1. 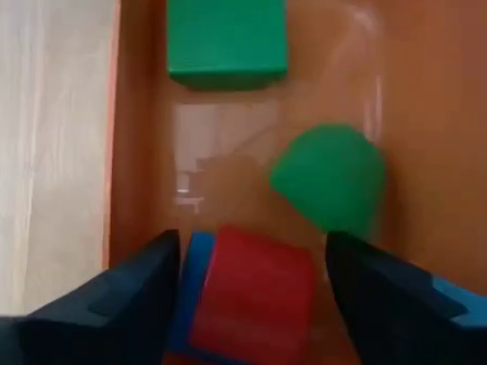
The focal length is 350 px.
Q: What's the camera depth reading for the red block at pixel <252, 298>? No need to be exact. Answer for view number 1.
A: Depth: 4 inches.
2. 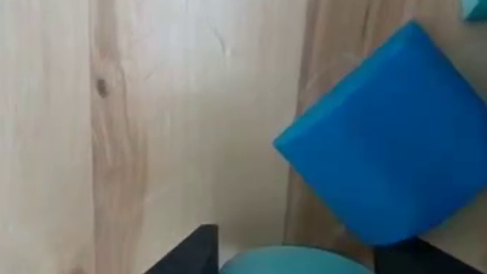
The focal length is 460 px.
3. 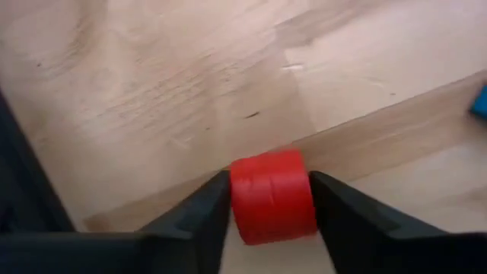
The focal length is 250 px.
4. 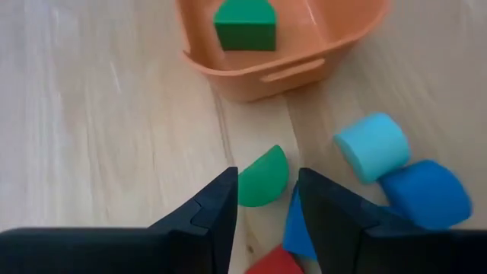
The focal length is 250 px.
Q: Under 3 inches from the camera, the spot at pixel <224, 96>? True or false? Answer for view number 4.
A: False
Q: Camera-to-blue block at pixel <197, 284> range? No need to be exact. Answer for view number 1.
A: Maybe 4 inches.
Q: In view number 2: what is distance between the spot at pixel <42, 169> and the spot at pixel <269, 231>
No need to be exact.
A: Just about 2 inches.
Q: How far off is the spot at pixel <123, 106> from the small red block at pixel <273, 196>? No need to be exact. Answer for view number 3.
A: It's about 3 inches.
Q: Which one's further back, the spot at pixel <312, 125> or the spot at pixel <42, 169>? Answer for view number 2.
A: I think the spot at pixel <42, 169>.
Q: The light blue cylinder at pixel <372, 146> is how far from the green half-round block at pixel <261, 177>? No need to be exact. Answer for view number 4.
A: My estimate is 3 inches.
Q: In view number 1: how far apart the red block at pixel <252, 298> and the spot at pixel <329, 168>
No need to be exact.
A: Approximately 2 inches.
